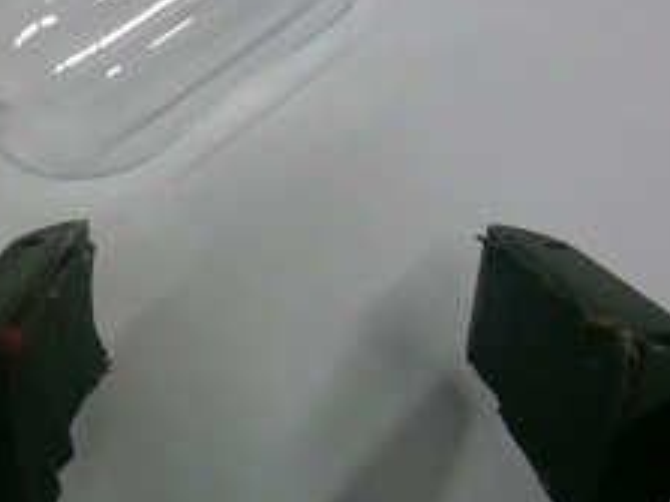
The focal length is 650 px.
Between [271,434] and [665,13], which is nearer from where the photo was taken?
[271,434]

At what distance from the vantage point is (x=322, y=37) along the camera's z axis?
144mm

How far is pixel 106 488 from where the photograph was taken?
0.099 metres

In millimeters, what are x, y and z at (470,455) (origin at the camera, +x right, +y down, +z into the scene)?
(21, 33, 110)

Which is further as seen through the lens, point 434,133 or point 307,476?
point 434,133

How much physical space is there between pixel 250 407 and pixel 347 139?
0.187 feet

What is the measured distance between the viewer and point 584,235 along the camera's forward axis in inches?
5.18

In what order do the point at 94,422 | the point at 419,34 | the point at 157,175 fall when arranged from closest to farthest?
the point at 94,422 → the point at 157,175 → the point at 419,34

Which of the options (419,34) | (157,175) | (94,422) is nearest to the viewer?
(94,422)

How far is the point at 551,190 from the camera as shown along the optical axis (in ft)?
0.443

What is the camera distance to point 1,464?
6.3 cm

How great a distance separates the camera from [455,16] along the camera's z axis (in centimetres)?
15.1

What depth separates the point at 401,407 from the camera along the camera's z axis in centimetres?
11.2

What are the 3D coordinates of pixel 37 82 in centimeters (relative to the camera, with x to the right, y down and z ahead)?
(-6.2, -3.5, 12.9)

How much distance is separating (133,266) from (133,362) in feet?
0.059

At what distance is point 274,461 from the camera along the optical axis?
105 millimetres

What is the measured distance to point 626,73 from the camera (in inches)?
5.92

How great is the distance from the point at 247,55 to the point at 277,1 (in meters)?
0.017

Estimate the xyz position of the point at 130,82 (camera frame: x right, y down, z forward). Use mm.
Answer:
(-43, -35, 132)

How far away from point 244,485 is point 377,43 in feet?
0.313

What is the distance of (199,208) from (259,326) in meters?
0.026

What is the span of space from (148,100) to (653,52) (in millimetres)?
110
